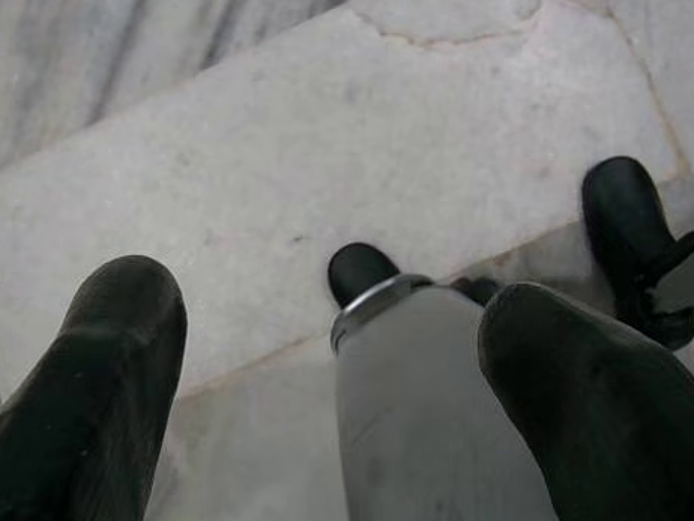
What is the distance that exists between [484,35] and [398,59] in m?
0.086

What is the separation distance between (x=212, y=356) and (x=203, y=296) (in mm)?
62

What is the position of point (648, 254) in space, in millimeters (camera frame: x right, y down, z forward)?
(273, -5, 578)

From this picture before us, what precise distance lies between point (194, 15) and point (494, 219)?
1.184 feet

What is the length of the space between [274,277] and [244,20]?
0.257 meters

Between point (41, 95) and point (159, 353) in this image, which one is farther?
point (41, 95)

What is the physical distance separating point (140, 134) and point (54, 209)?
4.60 inches

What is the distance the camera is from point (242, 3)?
610 millimetres

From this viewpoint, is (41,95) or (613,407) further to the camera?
(41,95)

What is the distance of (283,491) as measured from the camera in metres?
0.626

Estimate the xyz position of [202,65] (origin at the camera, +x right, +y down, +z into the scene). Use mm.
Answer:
(-145, -195, 611)

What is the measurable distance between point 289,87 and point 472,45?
0.184m

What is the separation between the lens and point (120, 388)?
0.066 metres

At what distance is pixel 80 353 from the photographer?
2.69 inches

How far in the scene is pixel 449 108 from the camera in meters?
0.615

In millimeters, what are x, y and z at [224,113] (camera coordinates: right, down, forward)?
(-123, -146, 612)

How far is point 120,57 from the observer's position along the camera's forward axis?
609 mm

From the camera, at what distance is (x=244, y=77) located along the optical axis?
2.006 ft

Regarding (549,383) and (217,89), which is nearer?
(549,383)

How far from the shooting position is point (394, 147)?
2.017 ft

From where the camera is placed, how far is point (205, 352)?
0.617 m
